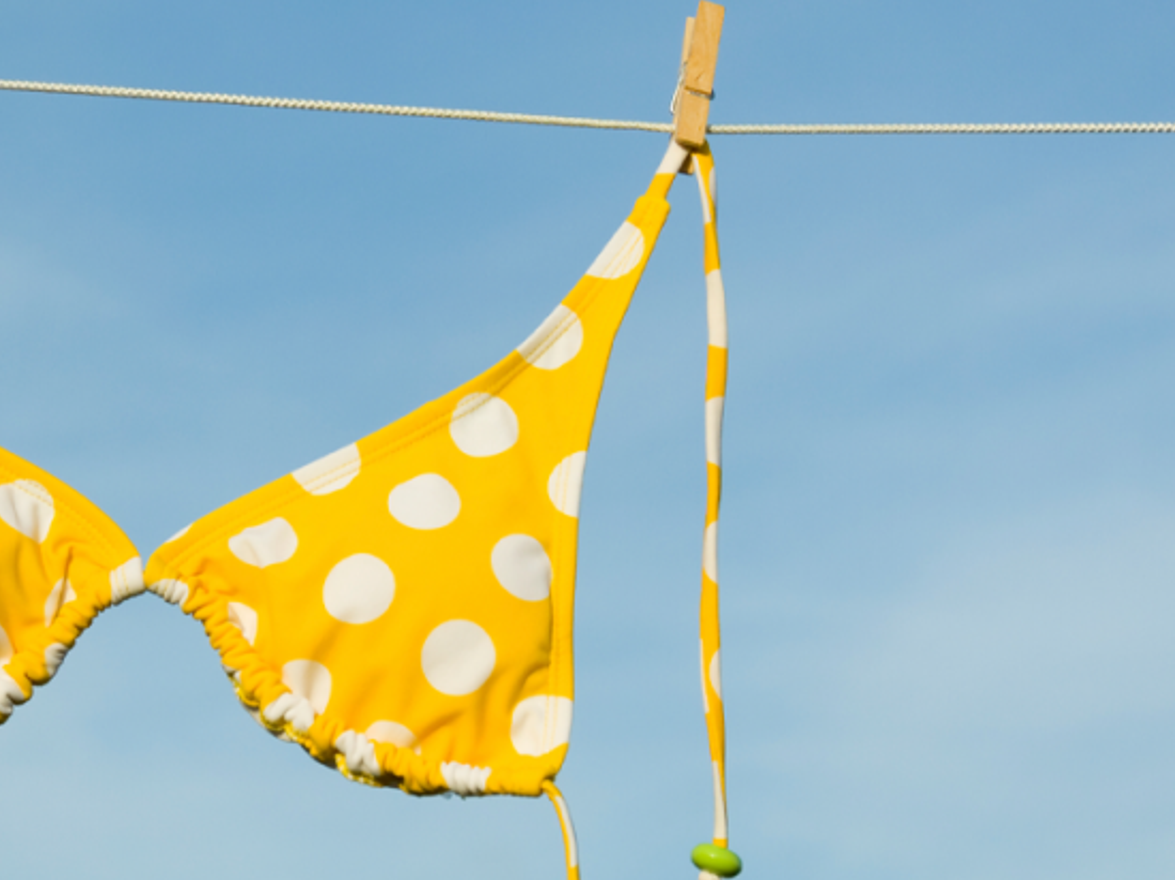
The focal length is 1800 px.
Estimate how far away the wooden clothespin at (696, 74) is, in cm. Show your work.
Endpoints: (708, 0), (686, 150)
True size ≈ 27.8 cm
Size in the image = sqrt((708 - 686)^2 + (150 - 0)^2) = 152 px
Distance = focal length * true size / size in the image = 1800 * 27.8 / 152 = 329.2 cm
